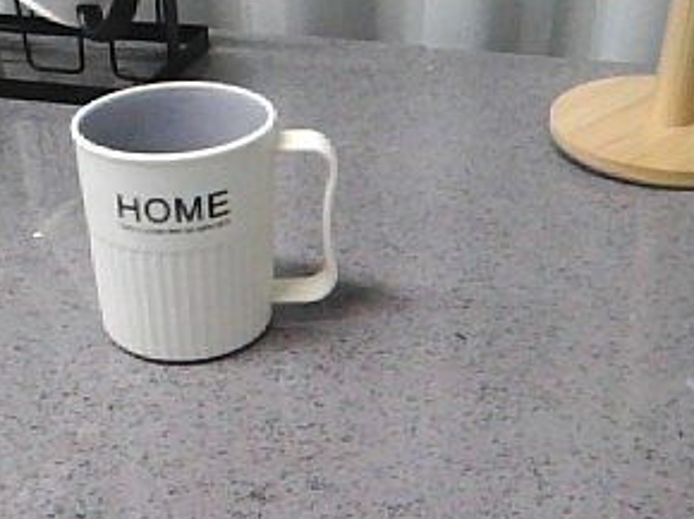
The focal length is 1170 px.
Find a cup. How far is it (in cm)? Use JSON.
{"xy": [185, 218], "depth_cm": 43.1}
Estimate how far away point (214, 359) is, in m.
0.479
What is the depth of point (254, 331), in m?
0.482
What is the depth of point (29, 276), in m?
0.553
